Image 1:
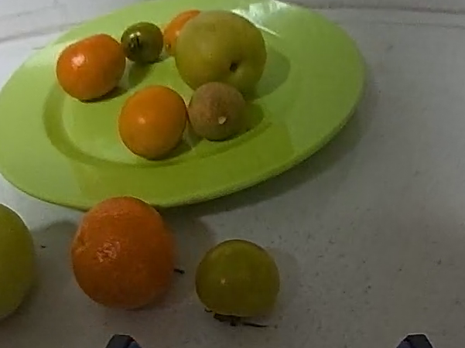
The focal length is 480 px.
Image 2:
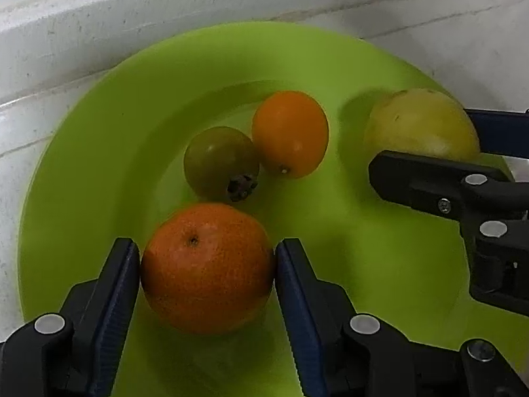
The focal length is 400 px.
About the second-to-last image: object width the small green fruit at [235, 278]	3.0 cm
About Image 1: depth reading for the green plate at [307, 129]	22.1 cm
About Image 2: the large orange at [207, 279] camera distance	10.2 cm
